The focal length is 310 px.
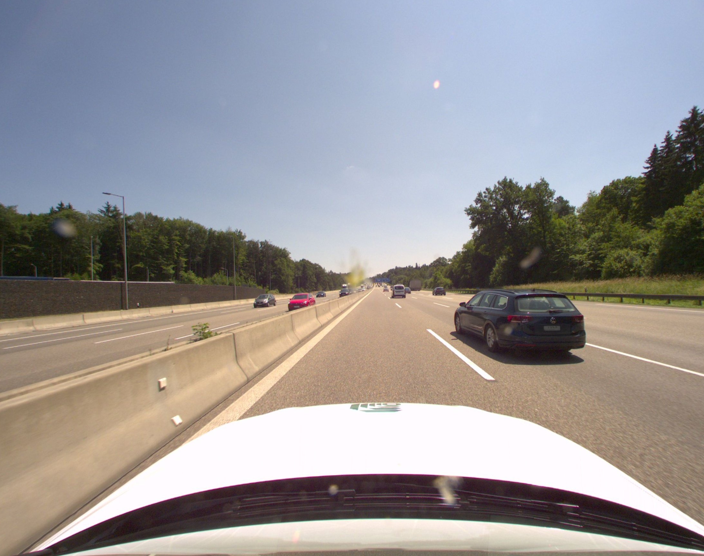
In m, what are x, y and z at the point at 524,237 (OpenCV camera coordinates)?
(33.17, -7.72, 57.65)

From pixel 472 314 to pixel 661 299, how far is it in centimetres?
2576

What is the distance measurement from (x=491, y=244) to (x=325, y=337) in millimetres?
68227

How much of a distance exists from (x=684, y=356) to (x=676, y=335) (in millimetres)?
3306

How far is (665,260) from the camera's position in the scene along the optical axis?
32631 millimetres

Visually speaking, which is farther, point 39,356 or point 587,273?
point 587,273

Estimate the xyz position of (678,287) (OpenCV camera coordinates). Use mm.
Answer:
(26229, 746, 23332)

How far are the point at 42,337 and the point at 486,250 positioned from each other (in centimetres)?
7292

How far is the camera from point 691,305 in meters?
17.7

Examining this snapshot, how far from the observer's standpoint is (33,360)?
1037 cm

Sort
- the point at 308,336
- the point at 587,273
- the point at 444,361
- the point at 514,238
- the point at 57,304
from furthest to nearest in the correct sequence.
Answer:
the point at 514,238, the point at 587,273, the point at 57,304, the point at 308,336, the point at 444,361

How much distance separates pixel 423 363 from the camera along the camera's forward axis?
236 inches

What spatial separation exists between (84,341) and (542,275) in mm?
65019

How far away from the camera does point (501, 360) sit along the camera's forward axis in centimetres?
600

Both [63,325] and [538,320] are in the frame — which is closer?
[538,320]

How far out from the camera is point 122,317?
29424 mm

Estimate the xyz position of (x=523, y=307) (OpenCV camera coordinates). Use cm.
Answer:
(336, 56, 585)

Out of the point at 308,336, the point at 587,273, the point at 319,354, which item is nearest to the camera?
the point at 319,354

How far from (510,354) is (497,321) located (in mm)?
823

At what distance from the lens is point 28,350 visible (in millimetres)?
12785

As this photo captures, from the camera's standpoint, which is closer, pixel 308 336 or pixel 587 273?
pixel 308 336

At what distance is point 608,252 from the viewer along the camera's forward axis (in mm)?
43569

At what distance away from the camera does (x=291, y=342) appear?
313 inches
